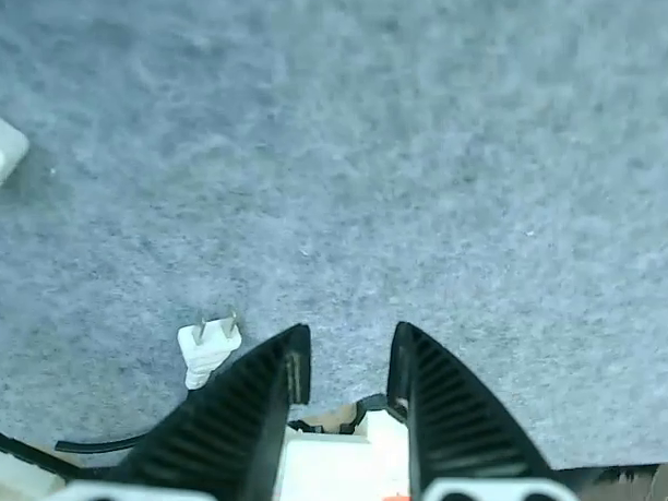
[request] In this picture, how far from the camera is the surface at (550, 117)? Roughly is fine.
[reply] It's roughly 143mm from the lens.
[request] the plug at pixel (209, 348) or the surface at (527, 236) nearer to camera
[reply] the surface at (527, 236)
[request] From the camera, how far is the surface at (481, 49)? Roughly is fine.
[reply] Depth: 131mm.
